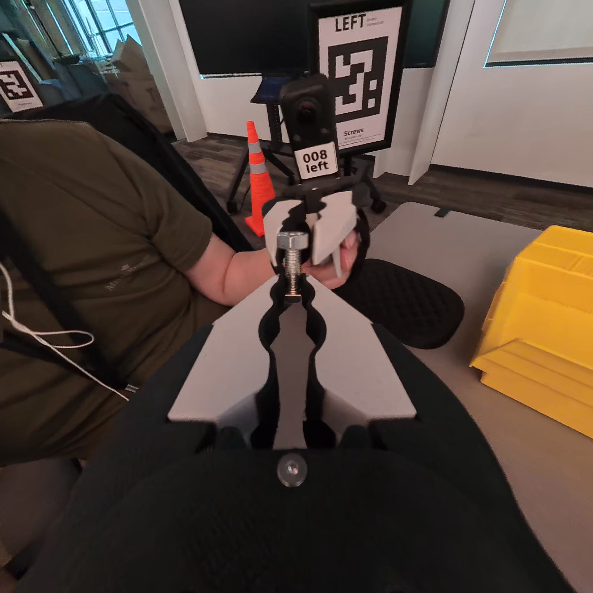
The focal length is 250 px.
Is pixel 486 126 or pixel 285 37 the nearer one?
pixel 285 37

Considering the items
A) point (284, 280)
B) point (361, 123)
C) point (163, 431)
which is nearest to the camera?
point (163, 431)

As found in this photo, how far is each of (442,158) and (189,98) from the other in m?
3.754

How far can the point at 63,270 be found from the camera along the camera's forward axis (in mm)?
278

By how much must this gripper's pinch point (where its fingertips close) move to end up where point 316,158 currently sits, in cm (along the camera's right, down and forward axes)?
(2.2, -12.3, 9.2)

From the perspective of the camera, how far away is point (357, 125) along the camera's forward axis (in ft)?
2.277

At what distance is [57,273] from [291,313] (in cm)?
28.9

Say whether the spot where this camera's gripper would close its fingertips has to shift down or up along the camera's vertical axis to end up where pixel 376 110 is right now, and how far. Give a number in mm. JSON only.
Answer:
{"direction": "up", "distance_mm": 497}

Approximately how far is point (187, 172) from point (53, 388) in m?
0.516

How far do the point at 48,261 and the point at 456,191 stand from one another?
2.606 metres

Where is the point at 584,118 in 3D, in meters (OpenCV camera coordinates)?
(1.967, -1.214, 1.699)

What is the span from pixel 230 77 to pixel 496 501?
439.7cm

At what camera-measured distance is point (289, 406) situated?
295 millimetres

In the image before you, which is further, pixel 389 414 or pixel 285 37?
pixel 285 37

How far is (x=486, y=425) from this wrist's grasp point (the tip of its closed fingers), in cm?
27.1

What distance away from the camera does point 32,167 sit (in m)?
0.270

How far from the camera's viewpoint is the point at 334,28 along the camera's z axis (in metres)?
0.544

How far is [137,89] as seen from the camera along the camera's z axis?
12.149ft

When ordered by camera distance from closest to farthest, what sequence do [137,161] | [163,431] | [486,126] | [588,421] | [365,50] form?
[163,431] < [588,421] < [137,161] < [365,50] < [486,126]

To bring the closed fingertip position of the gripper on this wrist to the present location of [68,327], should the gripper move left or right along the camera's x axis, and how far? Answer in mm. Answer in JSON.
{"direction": "left", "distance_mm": 254}

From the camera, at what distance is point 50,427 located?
0.942 ft

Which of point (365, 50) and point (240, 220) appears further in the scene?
point (240, 220)

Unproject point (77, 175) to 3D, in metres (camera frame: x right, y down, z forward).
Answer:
(-0.258, -0.143, 0.294)

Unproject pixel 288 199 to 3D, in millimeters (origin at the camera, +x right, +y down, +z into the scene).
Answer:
(-7, -90, 232)

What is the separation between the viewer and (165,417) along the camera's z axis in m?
0.064

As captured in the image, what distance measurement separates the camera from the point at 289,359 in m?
0.338

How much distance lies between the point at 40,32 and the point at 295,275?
20.970 ft
